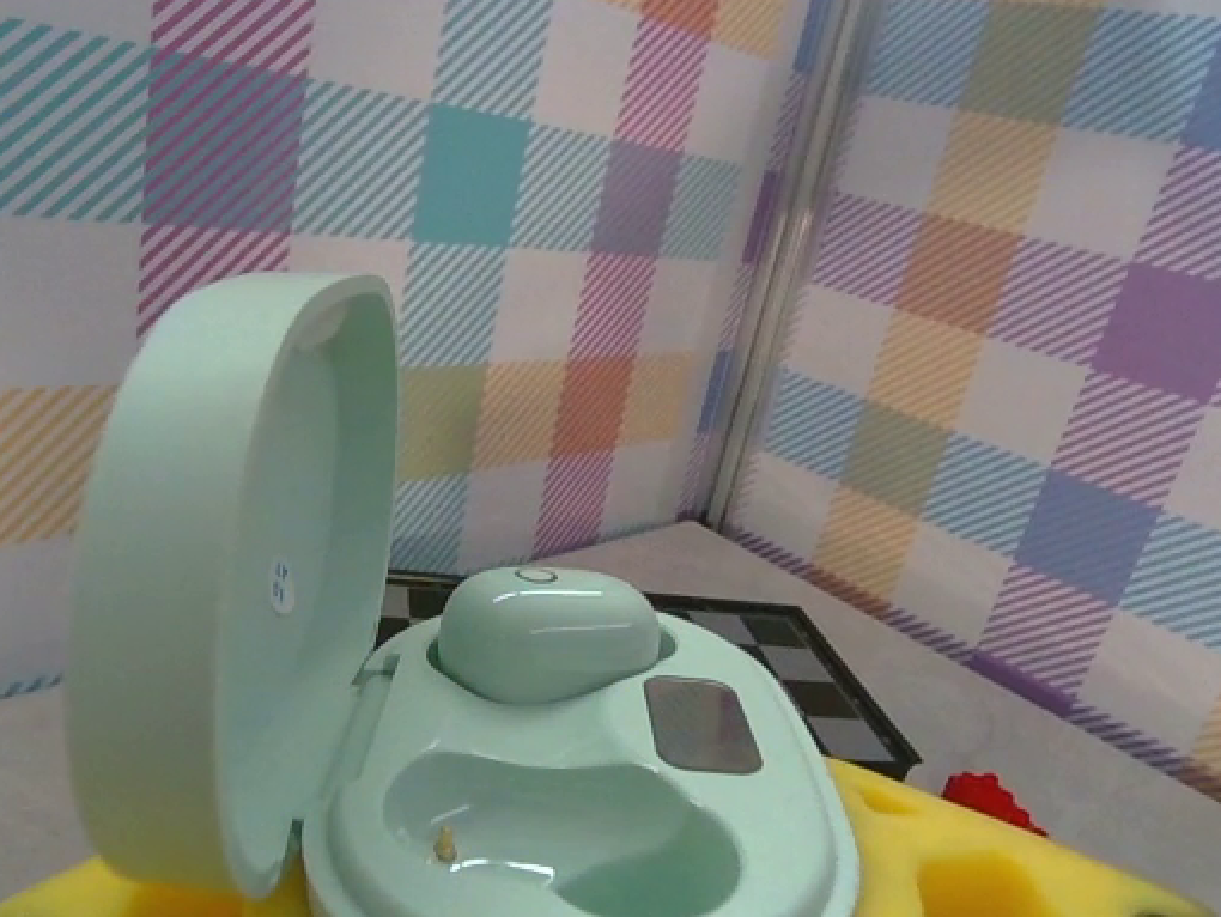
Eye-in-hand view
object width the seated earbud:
1.3 centimetres
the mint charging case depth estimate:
6.8 centimetres
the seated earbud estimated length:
2.1 centimetres
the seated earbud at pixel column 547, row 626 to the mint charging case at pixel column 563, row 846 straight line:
2.0 centimetres
